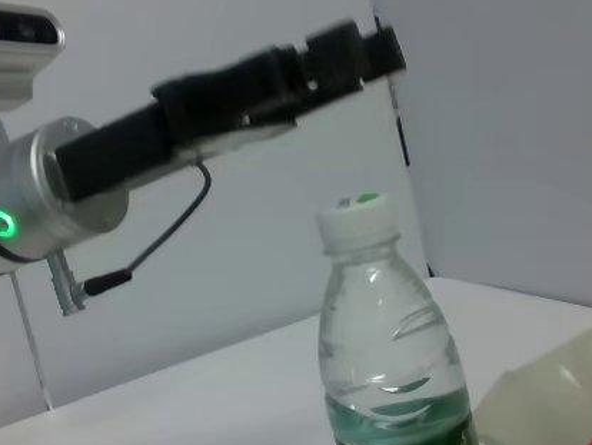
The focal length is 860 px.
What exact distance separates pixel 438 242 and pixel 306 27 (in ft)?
0.838

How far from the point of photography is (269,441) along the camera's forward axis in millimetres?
592

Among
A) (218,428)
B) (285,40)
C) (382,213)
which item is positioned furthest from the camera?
(285,40)

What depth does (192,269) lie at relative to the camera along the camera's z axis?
2.748ft

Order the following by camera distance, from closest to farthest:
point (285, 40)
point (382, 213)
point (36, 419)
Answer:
point (382, 213), point (36, 419), point (285, 40)

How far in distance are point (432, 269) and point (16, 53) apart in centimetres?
60.2

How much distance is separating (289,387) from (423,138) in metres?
0.309

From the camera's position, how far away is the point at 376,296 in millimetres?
352

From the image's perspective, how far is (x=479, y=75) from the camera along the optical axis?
2.491 ft

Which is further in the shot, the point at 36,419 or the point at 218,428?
the point at 36,419

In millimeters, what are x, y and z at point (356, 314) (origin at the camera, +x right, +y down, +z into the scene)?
(25, 37, 353)

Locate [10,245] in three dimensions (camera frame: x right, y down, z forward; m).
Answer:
(-0.124, 0.010, 0.375)

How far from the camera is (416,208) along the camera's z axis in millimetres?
909

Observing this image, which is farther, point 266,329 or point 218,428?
point 266,329

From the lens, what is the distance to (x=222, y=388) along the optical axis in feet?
2.359

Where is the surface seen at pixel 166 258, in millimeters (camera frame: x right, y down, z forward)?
(-124, 34, 828)

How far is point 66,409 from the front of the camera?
755 millimetres

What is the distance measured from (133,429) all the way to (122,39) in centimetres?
35.4

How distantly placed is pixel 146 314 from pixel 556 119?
0.410 m

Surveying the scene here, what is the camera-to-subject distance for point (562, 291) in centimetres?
74.2

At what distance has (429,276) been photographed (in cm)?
91.9

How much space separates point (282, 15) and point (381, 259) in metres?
0.540
